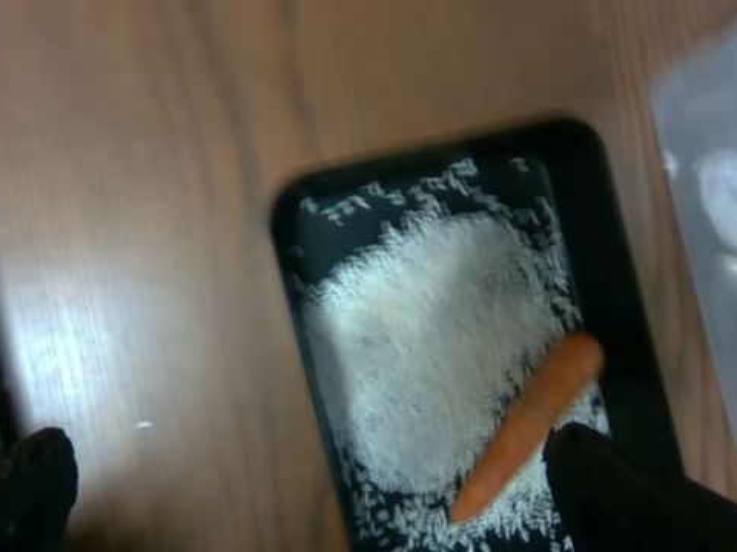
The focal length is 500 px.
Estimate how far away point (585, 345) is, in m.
0.280
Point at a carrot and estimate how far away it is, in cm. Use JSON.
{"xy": [571, 365], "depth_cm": 27.7}
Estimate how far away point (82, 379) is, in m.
0.268
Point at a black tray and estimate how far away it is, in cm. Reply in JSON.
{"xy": [558, 146], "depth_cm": 28.7}
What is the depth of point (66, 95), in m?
0.270
